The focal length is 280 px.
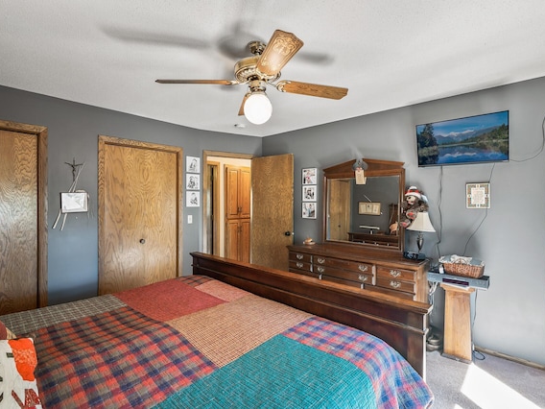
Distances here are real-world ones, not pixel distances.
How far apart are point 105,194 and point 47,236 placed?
65cm

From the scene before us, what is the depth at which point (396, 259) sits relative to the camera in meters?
2.85

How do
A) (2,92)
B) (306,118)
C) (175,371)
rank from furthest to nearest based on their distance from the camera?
(306,118) > (2,92) > (175,371)

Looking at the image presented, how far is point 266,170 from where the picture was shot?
4.13m

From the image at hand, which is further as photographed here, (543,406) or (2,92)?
(2,92)

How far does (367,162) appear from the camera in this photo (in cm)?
328

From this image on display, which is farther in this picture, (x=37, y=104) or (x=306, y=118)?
(x=306, y=118)

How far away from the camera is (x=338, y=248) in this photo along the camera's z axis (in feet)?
11.3

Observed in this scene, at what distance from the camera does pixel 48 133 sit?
8.67ft

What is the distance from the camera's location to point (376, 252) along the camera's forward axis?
10.2ft

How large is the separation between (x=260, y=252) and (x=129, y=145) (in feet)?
7.42

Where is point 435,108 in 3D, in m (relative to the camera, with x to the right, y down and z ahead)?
(1.59, -0.95, 2.83)

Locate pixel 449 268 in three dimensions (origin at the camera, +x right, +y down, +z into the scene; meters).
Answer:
(1.53, 0.55, 2.50)

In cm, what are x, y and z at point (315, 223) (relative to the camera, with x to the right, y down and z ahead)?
(57, 25, 382)

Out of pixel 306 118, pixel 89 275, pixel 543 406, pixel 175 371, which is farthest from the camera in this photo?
pixel 306 118

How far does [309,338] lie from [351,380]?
0.33 meters

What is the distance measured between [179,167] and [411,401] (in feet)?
10.8

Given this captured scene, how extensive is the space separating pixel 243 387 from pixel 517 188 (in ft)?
8.91

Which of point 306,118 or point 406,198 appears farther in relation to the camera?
point 306,118

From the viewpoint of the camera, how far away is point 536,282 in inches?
93.1

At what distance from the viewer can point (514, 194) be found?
2.46 meters

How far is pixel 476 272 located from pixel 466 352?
0.71 metres

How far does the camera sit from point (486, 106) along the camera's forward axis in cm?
257
